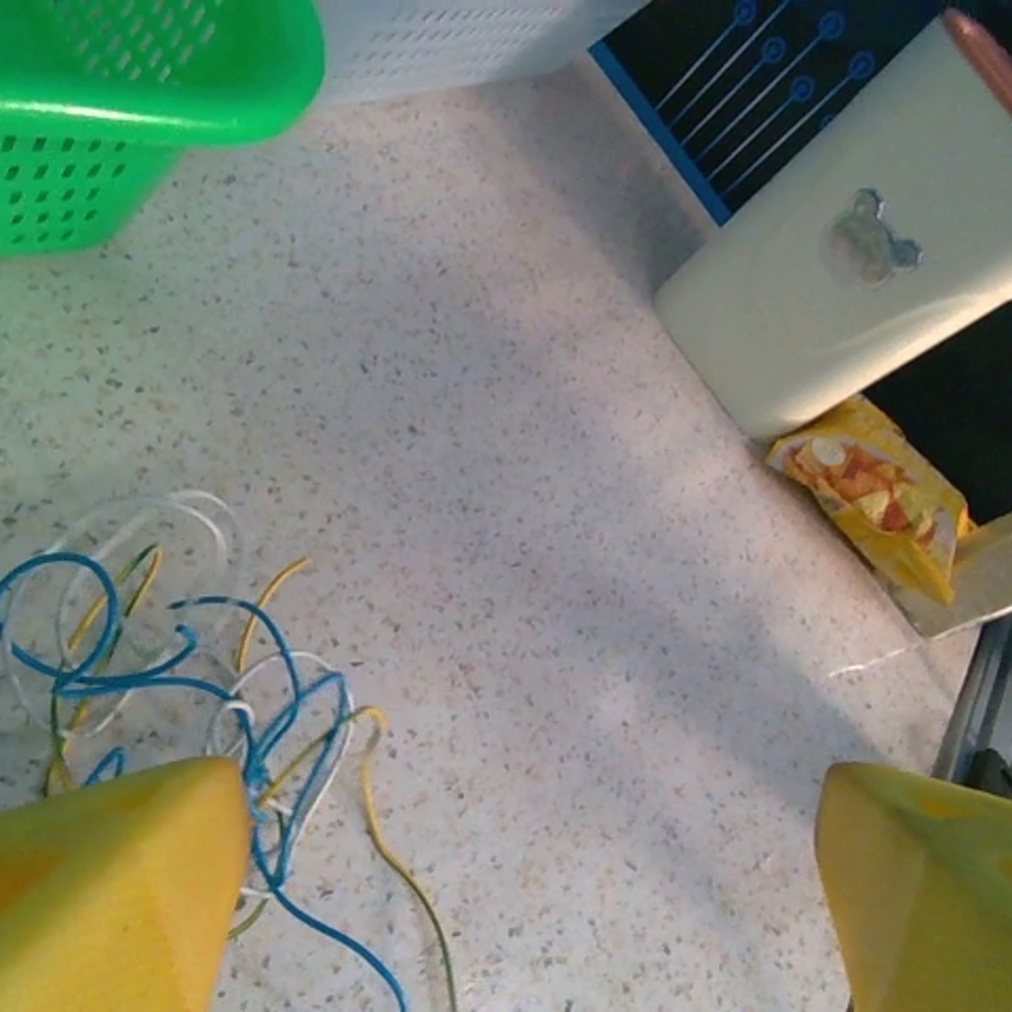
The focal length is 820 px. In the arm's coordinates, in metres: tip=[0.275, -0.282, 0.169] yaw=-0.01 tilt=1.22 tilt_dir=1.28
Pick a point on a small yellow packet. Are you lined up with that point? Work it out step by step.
Small yellow packet: pixel (894, 507)
Where the gripper would land if lowered straight down: (142, 964)
Gap right in the picture ≈ 0.334 m
Gap up in the picture ≈ 0.255 m
Picture right, in the arm's axes = (cos(yaw), sin(yaw)) = (cos(-0.01), sin(-0.01)) = (1.000, -0.010)
Picture up, in the arm's axes = (-sin(yaw), cos(yaw)) = (0.010, 1.000)
Move = gap right × picture right + gap up × picture up = 0.334 × (1.000, -0.010) + 0.255 × (0.010, 1.000) = (0.337, 0.252) m
Goal = tip + move = (0.275, -0.282) + (0.337, 0.252) = (0.612, -0.030) m
Distance to move = √(0.337² + 0.252²) = 0.421 m
Lined up (within 0.02 m)? 0.421 ≥ 0.02, so no
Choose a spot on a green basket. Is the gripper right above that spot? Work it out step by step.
Green basket: pixel (15, 125)
Where the gripper would land if lowered straight down: (142, 964)
Gap right in the picture ≈ -0.092 m
Gap up in the picture ≈ 0.139 m
Picture right, in the arm's axes = (cos(yaw), sin(yaw)) = (cos(-0.01), sin(-0.01)) = (1.000, -0.010)
Picture up, in the arm's axes = (-sin(yaw), cos(yaw)) = (0.010, 1.000)
Move = gap right × picture right + gap up × picture up = -0.092 × (1.000, -0.010) + 0.139 × (0.010, 1.000) = (-0.091, 0.140) m
Goal = tip + move = (0.275, -0.282) + (-0.091, 0.140) = (0.184, -0.142) m
Distance to move = √((-0.091)² + 0.140²) = 0.167 m
Lined up (within 0.02 m)? 0.167 ≥ 0.02, so no
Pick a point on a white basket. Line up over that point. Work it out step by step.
White basket: pixel (388, 47)
Where the gripper would land if lowered straight down: (142, 964)
Gap right in the picture ≈ -0.011 m (as if seen from straight overhead; perspective puts the point's pixel right of the landing spot)
Gap up in the picture ≈ 0.337 m
Picture right, in the arm's axes = (cos(yaw), sin(yaw)) = (cos(-0.01), sin(-0.01)) = (1.000, -0.010)
Picture up, in the arm's axes = (-sin(yaw), cos(yaw)) = (0.010, 1.000)
Move = gap right × picture right + gap up × picture up = -0.011 × (1.000, -0.010) + 0.337 × (0.010, 1.000) = (-0.008, 0.337) m
Goal = tip + move = (0.275, -0.282) + (-0.008, 0.337) = (0.267, 0.055) m
Distance to move = √((-0.008)² + 0.337²) = 0.337 m
Lined up before the move (within 0.02 m)? 0.337 ≥ 0.02, so no
